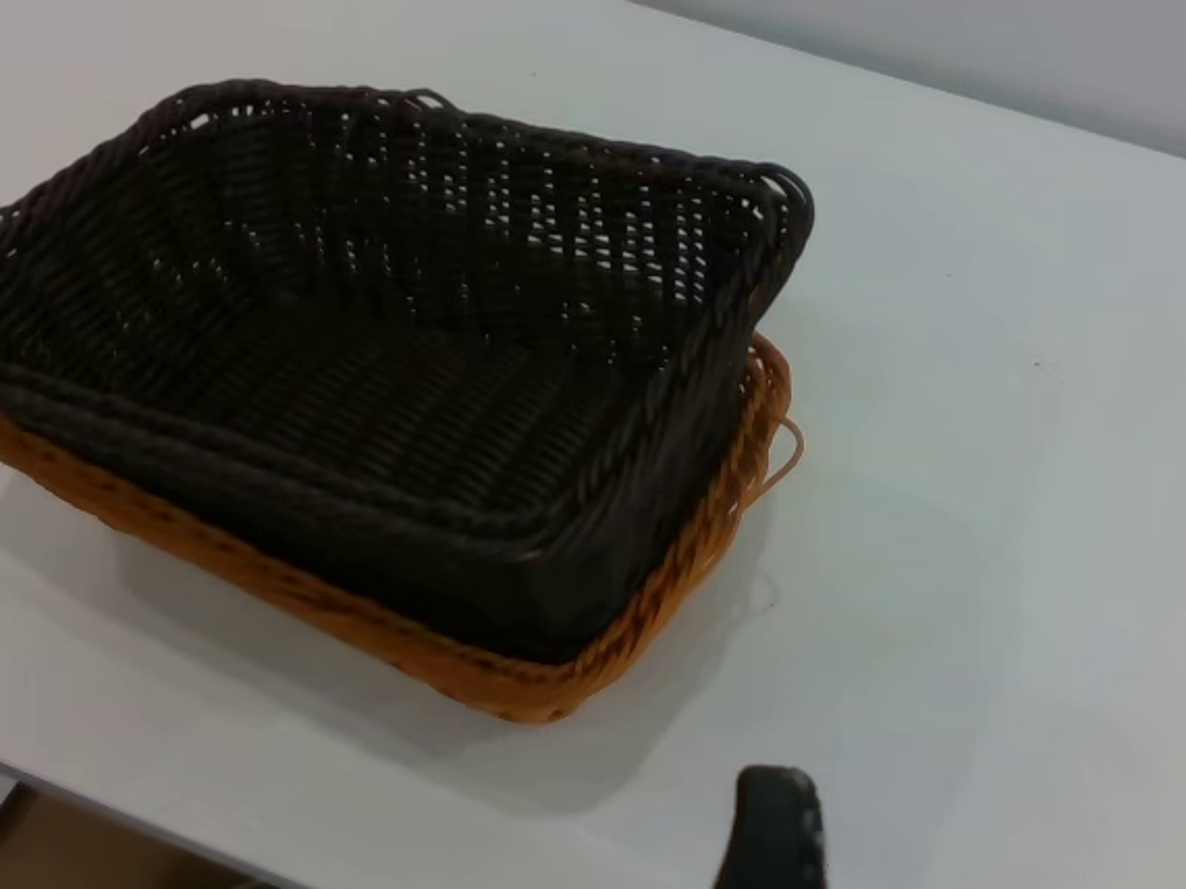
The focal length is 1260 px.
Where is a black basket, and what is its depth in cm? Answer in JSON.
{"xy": [418, 341], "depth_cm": 58.5}
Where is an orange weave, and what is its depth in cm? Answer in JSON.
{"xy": [505, 686], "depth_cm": 41.6}
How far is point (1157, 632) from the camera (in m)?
0.531
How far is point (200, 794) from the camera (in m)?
0.476
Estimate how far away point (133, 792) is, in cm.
47.5
